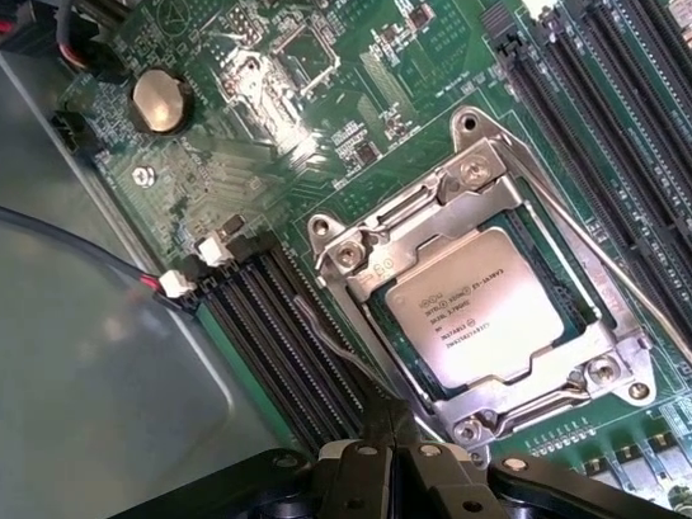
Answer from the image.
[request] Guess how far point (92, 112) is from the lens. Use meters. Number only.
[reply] 0.186
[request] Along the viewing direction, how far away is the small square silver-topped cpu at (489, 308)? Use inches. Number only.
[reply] 5.9
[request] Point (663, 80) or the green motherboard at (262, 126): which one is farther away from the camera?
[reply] green motherboard at (262, 126)
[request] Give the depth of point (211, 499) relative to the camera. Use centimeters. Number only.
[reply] 9.0
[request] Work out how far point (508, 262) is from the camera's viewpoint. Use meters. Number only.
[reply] 0.145
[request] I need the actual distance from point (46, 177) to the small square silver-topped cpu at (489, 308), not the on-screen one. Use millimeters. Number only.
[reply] 154
